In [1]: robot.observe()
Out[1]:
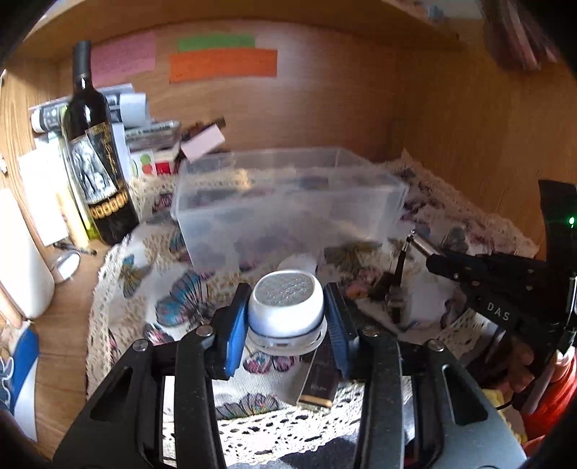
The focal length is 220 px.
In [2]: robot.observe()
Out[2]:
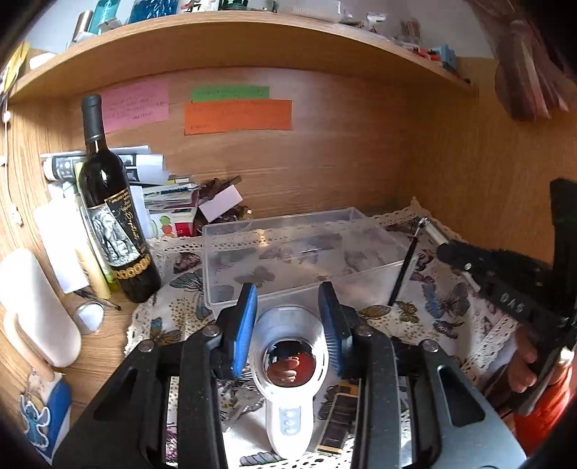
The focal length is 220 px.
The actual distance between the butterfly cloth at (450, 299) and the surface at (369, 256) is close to 0.167 meters.
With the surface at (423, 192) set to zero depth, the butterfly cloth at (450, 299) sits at -0.193 meters.
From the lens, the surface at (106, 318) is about 0.227 meters away.
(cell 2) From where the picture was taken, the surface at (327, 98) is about 0.394 meters away.
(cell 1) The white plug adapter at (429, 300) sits 0.188 meters from the camera.
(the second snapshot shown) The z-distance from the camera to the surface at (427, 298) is 0.282 meters.
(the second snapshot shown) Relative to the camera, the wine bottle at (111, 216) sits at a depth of 0.199 meters.
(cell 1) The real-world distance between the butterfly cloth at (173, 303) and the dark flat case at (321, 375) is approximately 0.140 meters.
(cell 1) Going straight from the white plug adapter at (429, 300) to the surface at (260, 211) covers 0.191 meters.
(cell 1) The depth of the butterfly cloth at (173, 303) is 0.175 meters.
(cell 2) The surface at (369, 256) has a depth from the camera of 0.377 meters.
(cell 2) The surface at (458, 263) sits 0.149 meters from the camera.
